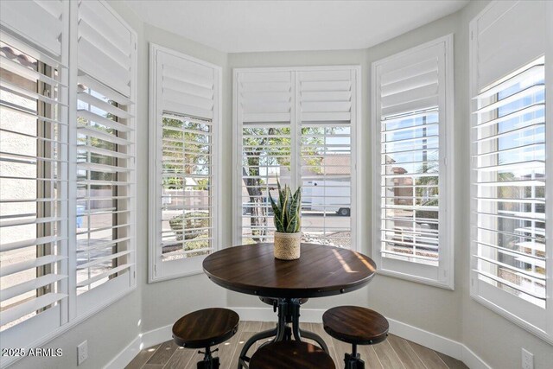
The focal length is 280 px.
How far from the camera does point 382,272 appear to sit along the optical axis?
270 centimetres

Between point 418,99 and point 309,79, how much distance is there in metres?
1.08

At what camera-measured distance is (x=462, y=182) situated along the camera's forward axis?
2.26m

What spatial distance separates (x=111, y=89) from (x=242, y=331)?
7.84 ft

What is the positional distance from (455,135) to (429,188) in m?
0.49

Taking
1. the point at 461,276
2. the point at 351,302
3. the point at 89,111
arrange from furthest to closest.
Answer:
the point at 351,302 > the point at 461,276 > the point at 89,111

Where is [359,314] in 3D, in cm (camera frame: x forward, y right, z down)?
(173, 52, 82)

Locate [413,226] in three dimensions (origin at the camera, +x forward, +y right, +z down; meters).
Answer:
(2.50, 1.24, 0.38)

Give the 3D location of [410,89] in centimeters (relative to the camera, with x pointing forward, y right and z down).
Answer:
(255, 124, -88)

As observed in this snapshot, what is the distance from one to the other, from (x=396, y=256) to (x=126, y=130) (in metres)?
2.59

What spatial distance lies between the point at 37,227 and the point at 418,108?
9.65 feet

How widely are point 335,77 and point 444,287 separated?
221 cm

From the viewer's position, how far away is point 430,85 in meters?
2.43

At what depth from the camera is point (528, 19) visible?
1658 mm

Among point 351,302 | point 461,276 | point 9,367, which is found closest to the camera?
point 9,367

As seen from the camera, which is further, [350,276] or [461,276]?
[461,276]

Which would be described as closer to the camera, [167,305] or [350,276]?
[350,276]

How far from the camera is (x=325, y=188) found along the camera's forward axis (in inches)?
112

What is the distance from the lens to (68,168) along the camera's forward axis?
1.63m

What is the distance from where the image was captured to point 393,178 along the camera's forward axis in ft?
8.69

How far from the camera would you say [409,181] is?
2.54 metres

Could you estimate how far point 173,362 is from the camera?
2209mm
